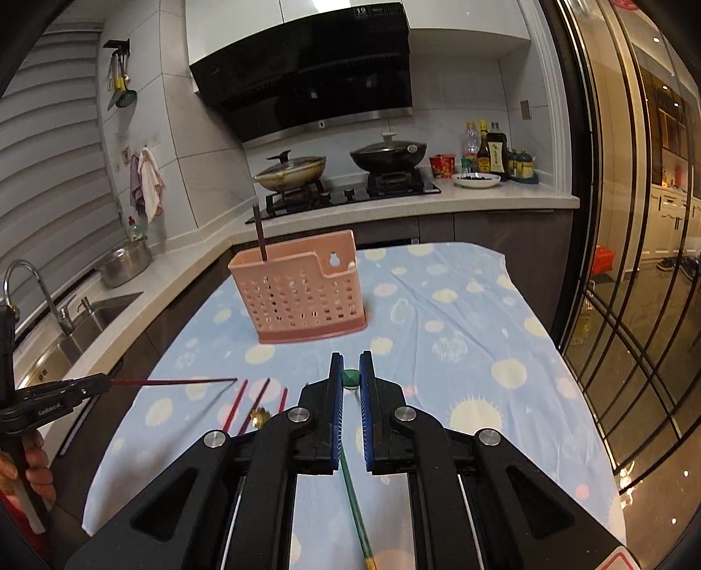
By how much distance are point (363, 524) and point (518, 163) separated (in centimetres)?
129.5

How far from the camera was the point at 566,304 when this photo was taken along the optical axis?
3.126 ft

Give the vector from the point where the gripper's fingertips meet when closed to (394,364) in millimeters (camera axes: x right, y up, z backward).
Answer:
(57, -57, -228)

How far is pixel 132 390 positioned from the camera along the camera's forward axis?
0.46 m

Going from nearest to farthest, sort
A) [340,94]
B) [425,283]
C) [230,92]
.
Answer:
[425,283] < [230,92] < [340,94]

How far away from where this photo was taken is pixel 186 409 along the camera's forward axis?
329mm

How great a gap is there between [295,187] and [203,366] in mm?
887

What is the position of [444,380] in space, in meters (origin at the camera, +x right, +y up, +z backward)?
(0.117, -0.108, -0.317)

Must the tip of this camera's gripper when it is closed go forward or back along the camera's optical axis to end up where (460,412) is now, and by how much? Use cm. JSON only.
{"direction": "forward", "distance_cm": 14.3}

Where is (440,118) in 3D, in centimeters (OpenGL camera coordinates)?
(45.0, 90.0, -111.9)

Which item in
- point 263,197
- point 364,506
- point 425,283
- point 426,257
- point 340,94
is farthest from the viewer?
point 263,197

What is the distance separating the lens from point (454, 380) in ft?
1.03

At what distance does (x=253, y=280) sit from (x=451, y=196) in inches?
29.06

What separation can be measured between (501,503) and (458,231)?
3.018ft

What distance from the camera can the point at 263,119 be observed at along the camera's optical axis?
1096 millimetres

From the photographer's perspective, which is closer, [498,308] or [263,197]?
[498,308]

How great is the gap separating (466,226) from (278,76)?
3.135ft

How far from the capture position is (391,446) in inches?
2.53

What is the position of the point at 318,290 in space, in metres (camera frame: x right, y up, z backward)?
(-0.048, 0.007, -0.391)

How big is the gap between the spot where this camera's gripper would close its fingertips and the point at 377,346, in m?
0.27

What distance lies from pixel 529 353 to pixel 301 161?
41.55 inches

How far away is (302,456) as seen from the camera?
0.06 m

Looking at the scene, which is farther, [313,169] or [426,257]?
[313,169]

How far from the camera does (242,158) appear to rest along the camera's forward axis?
1270 mm

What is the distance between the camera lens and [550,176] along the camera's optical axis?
835 mm

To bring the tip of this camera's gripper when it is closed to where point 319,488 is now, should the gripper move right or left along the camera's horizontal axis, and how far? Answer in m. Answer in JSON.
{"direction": "left", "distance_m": 0.034}

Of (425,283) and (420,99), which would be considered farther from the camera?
(420,99)
